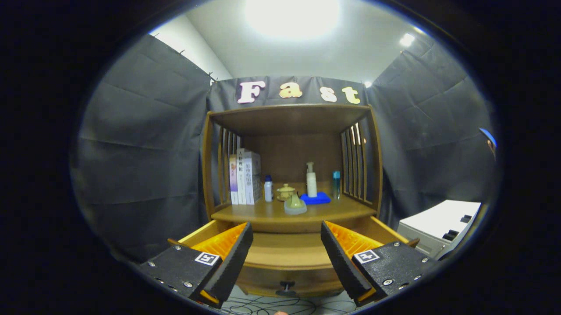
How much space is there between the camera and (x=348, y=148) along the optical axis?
61.6 centimetres

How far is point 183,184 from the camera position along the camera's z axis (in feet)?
2.72

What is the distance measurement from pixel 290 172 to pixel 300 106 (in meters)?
0.42

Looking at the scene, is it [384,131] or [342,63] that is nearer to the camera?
[384,131]

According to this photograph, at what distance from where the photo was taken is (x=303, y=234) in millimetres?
481

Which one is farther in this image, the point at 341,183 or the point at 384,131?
the point at 384,131

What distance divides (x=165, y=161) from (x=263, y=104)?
95.6 centimetres

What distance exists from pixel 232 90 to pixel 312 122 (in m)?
1.10

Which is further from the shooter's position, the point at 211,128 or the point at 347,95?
the point at 347,95

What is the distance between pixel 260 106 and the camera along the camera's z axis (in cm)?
39.9

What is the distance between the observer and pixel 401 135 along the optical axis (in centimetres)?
89.8

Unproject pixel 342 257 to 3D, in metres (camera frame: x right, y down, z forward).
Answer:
(0.041, 0.075, 0.073)

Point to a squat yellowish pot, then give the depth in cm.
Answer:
(285, 191), 60.3 cm

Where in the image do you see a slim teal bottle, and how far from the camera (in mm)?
[336,184], 629 mm

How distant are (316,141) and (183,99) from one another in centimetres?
113.2

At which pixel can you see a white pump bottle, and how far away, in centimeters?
(311, 180), 64.1 centimeters

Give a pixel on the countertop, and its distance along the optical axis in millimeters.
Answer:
(263, 213), 456 millimeters

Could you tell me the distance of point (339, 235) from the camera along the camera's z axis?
111mm

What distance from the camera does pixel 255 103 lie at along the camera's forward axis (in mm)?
1173

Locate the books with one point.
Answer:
[243,178]

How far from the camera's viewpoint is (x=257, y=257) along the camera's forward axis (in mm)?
326

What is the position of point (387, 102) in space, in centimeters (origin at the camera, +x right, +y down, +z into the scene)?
(101.3, -68.6, 101.1)

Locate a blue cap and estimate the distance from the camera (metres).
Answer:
(268, 178), 0.623 metres
